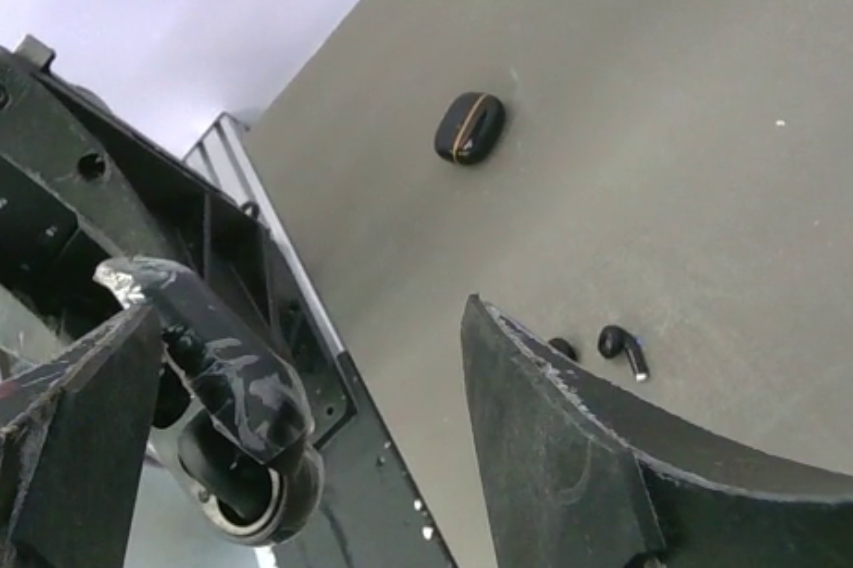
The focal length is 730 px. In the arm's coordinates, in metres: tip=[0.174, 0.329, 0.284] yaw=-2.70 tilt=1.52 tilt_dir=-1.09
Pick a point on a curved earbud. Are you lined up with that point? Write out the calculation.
Curved earbud: pixel (617, 343)
Going straight down, the gripper lands at: (720, 543)
Offset right in the picture ~ -0.018 m
Offset up in the picture ~ 0.099 m
Picture right, in the arm's axes = (cos(yaw), sin(yaw)) = (cos(-2.70), sin(-2.70)) = (-0.904, -0.427)
Picture up, in the arm's axes = (-sin(yaw), cos(yaw)) = (0.427, -0.904)
Move = offset right * picture right + offset up * picture up = -0.018 * (-0.904, -0.427) + 0.099 * (0.427, -0.904) = (0.059, -0.082) m
Goal = tip + move = (0.174, 0.329) + (0.059, -0.082) = (0.233, 0.247) m
Length of the move = sqrt(0.059**2 + (-0.082)**2) = 0.101 m
Lined up (within 0.02 m)? 0.101 >= 0.02, so no
